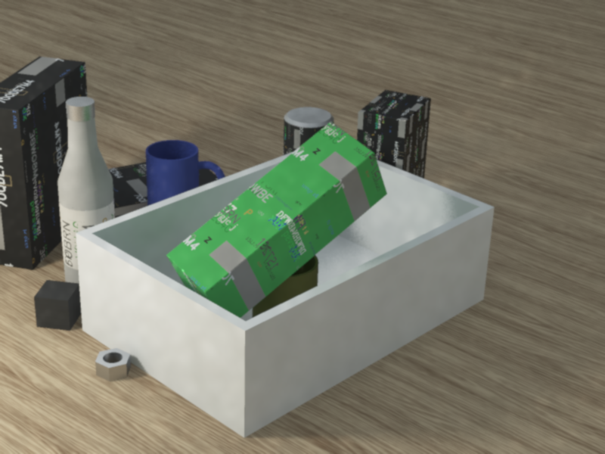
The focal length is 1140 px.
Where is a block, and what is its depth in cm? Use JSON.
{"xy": [57, 305], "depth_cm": 122.8}
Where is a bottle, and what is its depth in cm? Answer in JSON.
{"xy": [82, 182], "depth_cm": 123.4}
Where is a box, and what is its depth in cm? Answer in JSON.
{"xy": [280, 222], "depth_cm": 111.9}
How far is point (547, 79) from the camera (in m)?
2.017
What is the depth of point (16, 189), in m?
1.311
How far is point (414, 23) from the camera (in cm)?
229.6
